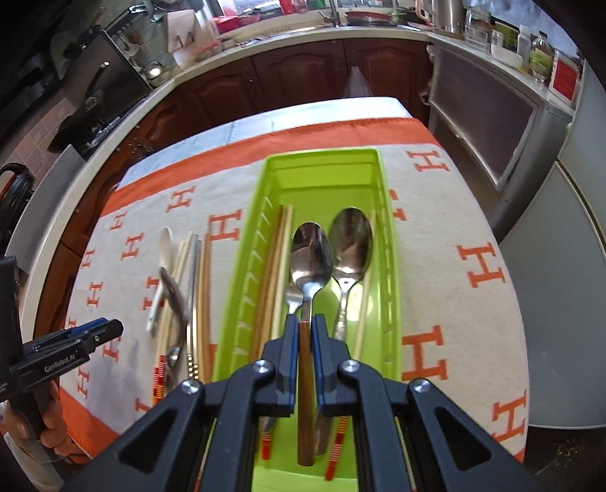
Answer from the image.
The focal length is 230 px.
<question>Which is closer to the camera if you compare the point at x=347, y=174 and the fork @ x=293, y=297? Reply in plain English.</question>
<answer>The nearer one is the fork @ x=293, y=297.</answer>
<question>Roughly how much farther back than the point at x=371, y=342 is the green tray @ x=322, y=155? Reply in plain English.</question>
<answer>The gap is 0.054 m.</answer>
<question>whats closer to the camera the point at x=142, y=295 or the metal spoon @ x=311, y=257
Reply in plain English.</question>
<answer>The metal spoon @ x=311, y=257, it seems.</answer>
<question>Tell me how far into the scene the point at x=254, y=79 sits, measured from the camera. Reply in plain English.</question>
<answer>That's 0.719 m.</answer>
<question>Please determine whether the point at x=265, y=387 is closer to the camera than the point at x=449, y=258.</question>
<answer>Yep.</answer>
